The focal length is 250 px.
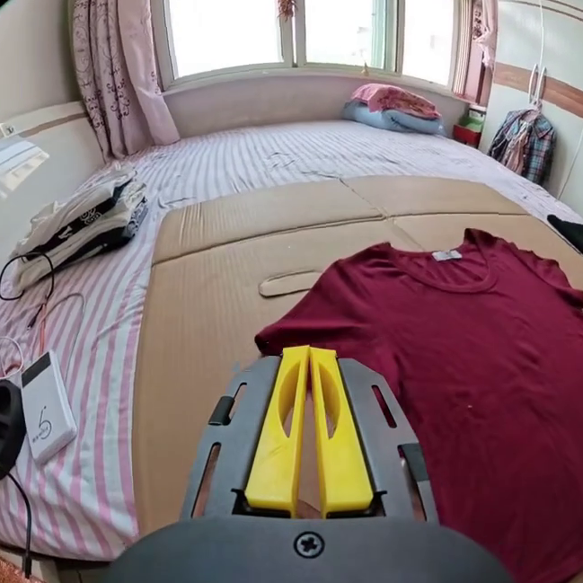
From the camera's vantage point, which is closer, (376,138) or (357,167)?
(357,167)

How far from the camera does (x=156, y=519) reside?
0.19 m

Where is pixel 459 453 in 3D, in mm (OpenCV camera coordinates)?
(206, 184, 220)

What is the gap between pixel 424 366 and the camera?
31.5 cm

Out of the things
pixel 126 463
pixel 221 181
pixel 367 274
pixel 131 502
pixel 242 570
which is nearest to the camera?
pixel 242 570

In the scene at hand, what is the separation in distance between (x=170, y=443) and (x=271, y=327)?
213 mm

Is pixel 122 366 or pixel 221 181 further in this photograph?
pixel 221 181

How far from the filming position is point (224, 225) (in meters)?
0.66

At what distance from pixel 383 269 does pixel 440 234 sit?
26.7 cm

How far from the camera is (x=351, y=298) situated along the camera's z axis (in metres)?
0.41

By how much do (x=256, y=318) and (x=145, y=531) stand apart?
1.142 feet

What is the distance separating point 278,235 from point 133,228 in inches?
19.69

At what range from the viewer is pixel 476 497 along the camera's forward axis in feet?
0.57

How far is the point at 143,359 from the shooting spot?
1.204 ft

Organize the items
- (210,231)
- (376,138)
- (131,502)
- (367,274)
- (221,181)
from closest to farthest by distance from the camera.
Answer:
(131,502) < (367,274) < (210,231) < (221,181) < (376,138)

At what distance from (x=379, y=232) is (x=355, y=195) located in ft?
0.73

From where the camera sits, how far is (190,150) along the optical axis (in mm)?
1547

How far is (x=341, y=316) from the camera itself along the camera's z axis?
0.39 metres

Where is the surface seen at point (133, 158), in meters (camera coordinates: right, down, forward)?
(-1.214, -1.103, 1.667)

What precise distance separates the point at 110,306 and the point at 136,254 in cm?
19.9

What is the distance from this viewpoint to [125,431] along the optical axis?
0.934ft

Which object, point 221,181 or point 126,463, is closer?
point 126,463

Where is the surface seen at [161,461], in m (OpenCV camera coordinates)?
(-0.170, 0.204, 0.245)
